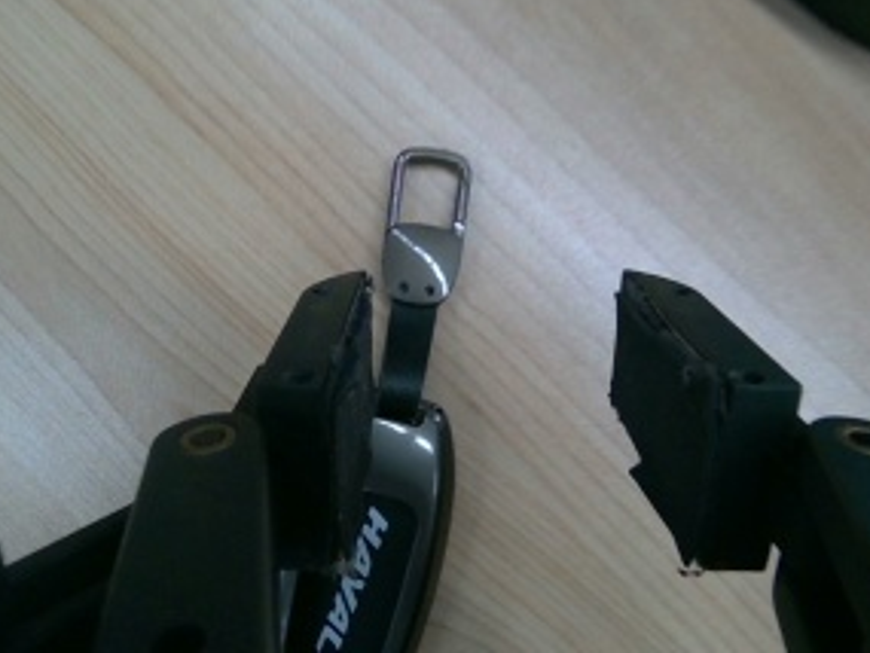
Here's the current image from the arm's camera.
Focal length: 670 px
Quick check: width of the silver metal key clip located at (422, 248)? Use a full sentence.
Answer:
The estimated width of the silver metal key clip located at (422, 248) is 2.0cm.
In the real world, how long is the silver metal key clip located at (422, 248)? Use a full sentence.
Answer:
The object referred to as the silver metal key clip located at (422, 248) is roughly 4.3cm long.
